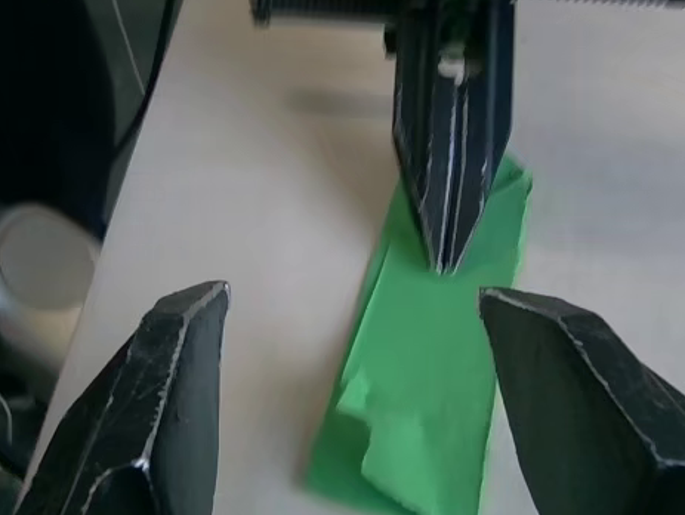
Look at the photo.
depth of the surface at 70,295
309 millimetres
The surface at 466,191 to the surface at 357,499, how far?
82 millimetres
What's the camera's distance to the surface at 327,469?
129 millimetres
